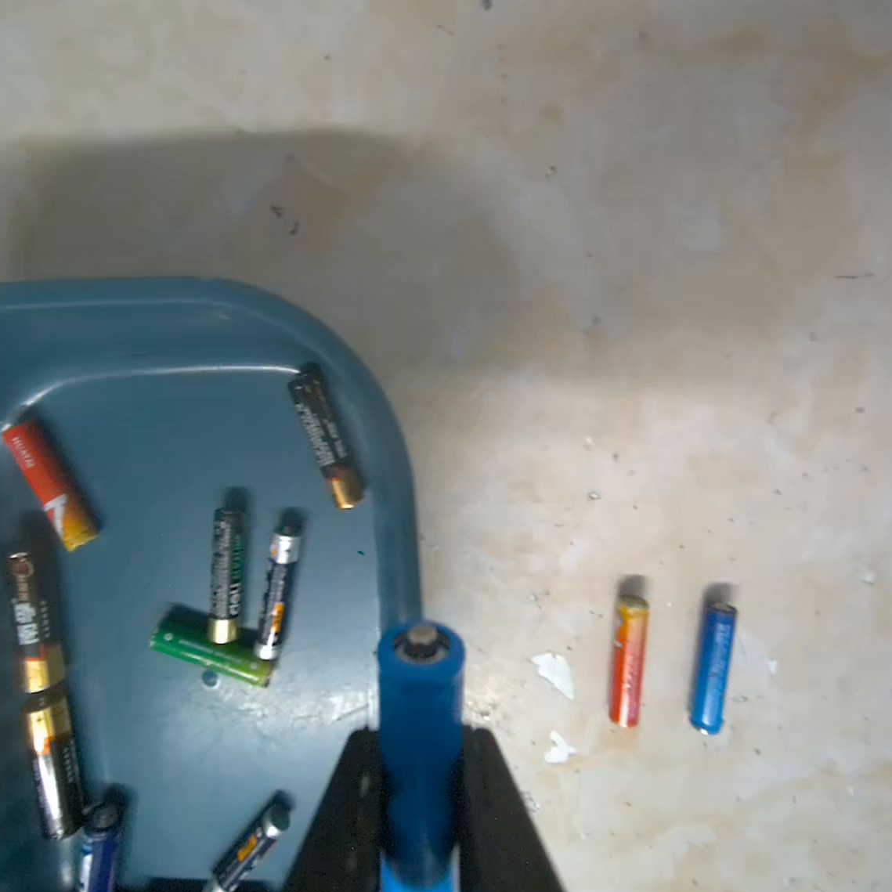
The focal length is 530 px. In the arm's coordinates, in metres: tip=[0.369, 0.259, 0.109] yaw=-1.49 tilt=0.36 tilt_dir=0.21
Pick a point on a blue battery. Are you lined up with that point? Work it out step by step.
Blue battery: pixel (419, 675)
Spot straight below the gripper: (398, 763)
Offset right in the picture ≈ 0.004 m
Offset up in the picture ≈ 0.023 m
Picture right, in the arm's axes = (cos(yaw), sin(yaw)) = (cos(-1.49), sin(-1.49)) = (0.081, -0.997)
Picture up, in the arm's axes = (-sin(yaw), cos(yaw)) = (0.997, 0.081)
Move = offset right × picture right + offset up × picture up = 0.004 × (0.081, -0.997) + 0.023 × (0.997, 0.081) = (0.023, -0.002) m
Target = tip + move = (0.369, 0.259) + (0.023, -0.002) = (0.392, 0.257) m
Distance to move = √(0.023² + (-0.002)²) = 0.023 m
Lined up (within 0.02 m)? 0.023 ≥ 0.02, so no
